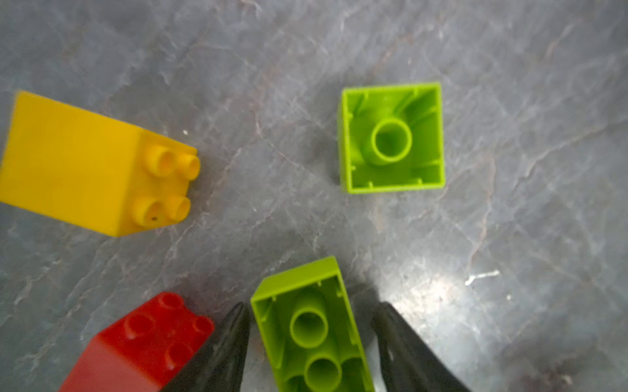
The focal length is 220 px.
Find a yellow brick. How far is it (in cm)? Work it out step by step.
Location: (90, 170)
Opposite edges: (80, 225), (113, 119)
Apparent size = √((113 - 80)² + (225 - 119)²) = 111 px
Physical size ≈ 3.1 cm
Distance from the camera = focal length × physical size / apparent size = 220 × 3.1 / 111 = 6.1 cm
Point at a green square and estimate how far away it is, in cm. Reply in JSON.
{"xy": [393, 158], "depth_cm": 7.3}
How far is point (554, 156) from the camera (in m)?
0.09
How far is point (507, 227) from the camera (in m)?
0.10
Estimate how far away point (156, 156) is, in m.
0.07
